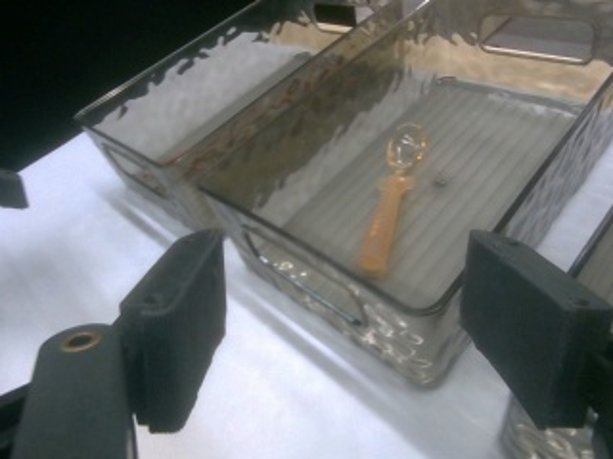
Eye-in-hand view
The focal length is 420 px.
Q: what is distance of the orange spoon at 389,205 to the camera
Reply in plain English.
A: Roughly 11.0 in from the viewpoint.
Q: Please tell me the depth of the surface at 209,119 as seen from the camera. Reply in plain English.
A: Looks like 17.2 in.
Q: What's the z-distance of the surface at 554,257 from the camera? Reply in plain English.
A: Estimated at 9.3 in.
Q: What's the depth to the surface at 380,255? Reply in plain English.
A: It's 10.1 in away.
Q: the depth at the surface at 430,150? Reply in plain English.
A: It's roughly 12.6 in from the lens.
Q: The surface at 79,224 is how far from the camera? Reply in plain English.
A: Around 14.5 in.
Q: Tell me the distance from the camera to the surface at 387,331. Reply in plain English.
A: About 7.2 in from the camera.
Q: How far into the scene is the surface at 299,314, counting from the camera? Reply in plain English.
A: It's 10.0 in away.
